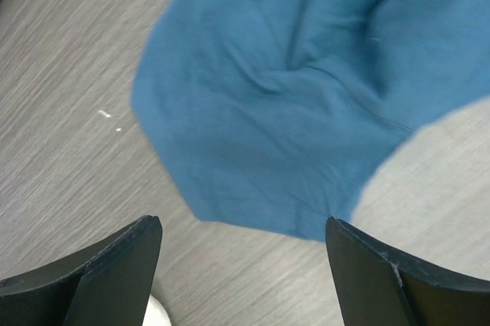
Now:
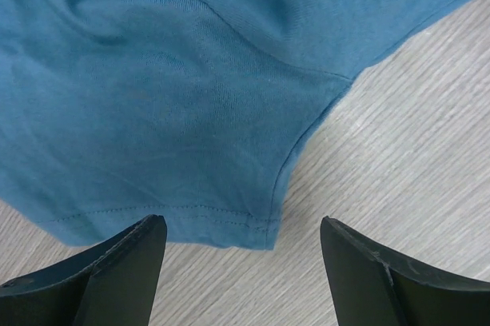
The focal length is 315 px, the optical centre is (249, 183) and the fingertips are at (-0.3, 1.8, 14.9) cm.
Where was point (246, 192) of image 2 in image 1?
[330, 200]
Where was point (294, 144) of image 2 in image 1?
[369, 169]
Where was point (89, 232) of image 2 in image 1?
[216, 211]
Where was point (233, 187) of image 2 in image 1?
[321, 194]
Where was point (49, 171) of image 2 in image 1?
[207, 164]
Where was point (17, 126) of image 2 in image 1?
[204, 131]
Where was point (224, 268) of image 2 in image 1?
[300, 258]
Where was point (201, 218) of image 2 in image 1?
[293, 215]
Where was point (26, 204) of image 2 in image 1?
[185, 183]
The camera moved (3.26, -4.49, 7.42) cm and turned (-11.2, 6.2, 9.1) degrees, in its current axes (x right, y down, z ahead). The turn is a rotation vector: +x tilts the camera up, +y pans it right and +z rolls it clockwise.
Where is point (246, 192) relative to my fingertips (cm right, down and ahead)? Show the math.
Same point in image 1: (330, 200)
Lens distortion: small
Without the rotation = (330, 200) rotated by (11.2, -6.2, -9.1) degrees = (292, 128)
Shift in y = 128 - 192 = -64 px
Pixels from centre = 128 - 183 = -55 px
Depth = (focal length × move down - pixels from centre × move ahead) / shift = (315 × (-4.49) - (-55) × 7.42) / (-64) = (-1414.35 - (-408.1)) / (-64) = -1006.25 / (-64) = 15.7 cm
Right of the camera = (x - centre x) × depth / focal length = (246 - 249) × 15.7 / 315 = -0.1 cm
Down from the camera = (y - centre y) × depth / focal length = (192 - 183) × 15.7 / 315 = 0.4 cm
Offset = (right, down, depth) - fingertips = (-0.1, 0.4, 15.7) - (-0.3, 1.8, 14.9) = (0.2, -1.4, 0.8) cm
Between the fingers? maybe
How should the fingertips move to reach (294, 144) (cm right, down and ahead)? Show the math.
Same point in image 1: (369, 169)
Lens distortion: small
Without the rotation = (369, 169) rotated by (11.2, -6.2, -9.1) degrees = (326, 91)
Shift in y = 91 - 144 = -53 px
Pixels from centre = 91 - 183 = -92 px
Depth = (focal length × move down - pixels from centre × move ahead) / shift = (315 × (-4.49) - (-92) × 7.42) / (-53) = (-1414.35 - (-682.64)) / (-53) = -731.71 / (-53) = 13.8 cm
Right of the camera = (x - centre x) × depth / focal length = (294 - 249) × 13.8 / 315 = 2.0 cm
Down from the camera = (y - centre y) × depth / focal length = (144 - 183) × 13.8 / 315 = -1.7 cm
Offset = (right, down, depth) - fingertips = (2.0, -1.7, 13.8) - (-0.3, 1.8, 14.9) = (2.3, -3.5, -1.1) cm
Between the fingers? no
